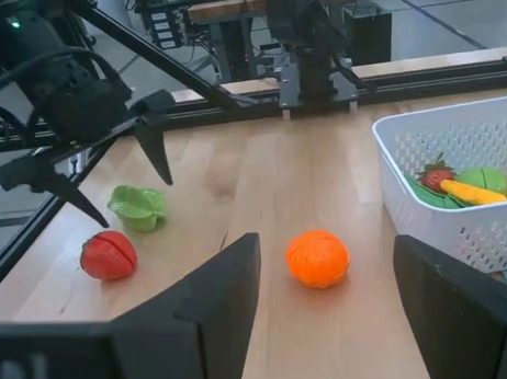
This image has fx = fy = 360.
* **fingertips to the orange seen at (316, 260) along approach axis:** 15.6 centimeters
